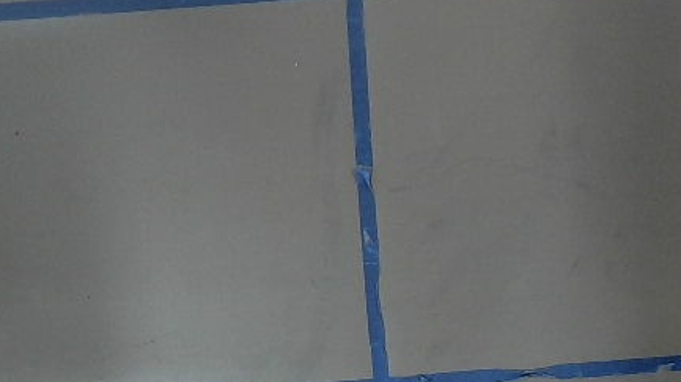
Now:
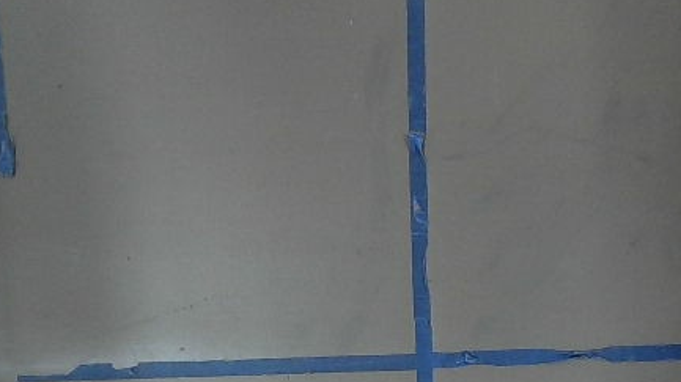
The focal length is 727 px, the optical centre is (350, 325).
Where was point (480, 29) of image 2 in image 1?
[420, 67]
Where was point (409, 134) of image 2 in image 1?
[357, 168]
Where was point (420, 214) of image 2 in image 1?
[371, 244]
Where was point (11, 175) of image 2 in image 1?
out of view
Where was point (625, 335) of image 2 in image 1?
[572, 353]
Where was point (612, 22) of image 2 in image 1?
[545, 57]
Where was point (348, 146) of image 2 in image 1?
[299, 182]
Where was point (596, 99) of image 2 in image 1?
[533, 130]
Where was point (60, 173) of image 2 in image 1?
[19, 217]
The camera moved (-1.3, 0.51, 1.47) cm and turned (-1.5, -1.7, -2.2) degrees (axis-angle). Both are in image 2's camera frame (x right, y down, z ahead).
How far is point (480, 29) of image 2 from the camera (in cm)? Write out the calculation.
Match in image 1: (420, 67)
Lens distortion: small
Without the rotation = (420, 67) rotated by (1.5, 1.7, 2.2) degrees = (453, 48)
Disparity in x = 453 − 480 = -27 px
Pixels from centre = 453 − 350 = 103 px
Depth = (focal length × move right − pixels from centre × move ahead) / disparity = (727 × (-1.3) − 103 × 1.47) / (-27) = (-945.1 − 151.41) / (-27) = -1096.51 / (-27) = 40.6 cm
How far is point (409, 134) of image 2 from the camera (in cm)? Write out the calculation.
Match in image 1: (357, 168)
Lens distortion: small
Without the rotation = (357, 168) rotated by (1.5, 1.7, 2.2) degrees = (385, 149)
Disparity in x = 385 − 409 = -24 px
Pixels from centre = 385 − 350 = 35 px
Depth = (focal length × move right − pixels from centre × move ahead) / disparity = (727 × (-1.3) − 35 × 1.47) / (-24) = (-945.1 − 51.45) / (-24) = -996.55 / (-24) = 41.5 cm
